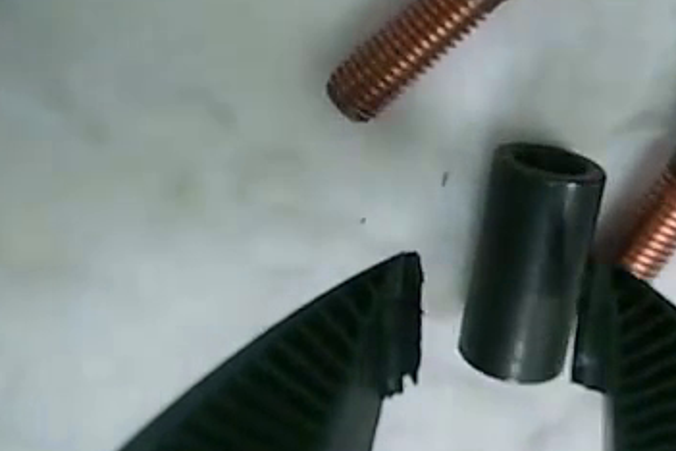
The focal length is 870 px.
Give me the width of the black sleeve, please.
Close to 17mm.
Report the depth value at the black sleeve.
I'd say 131mm.
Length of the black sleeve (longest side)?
Somewhere around 38mm.
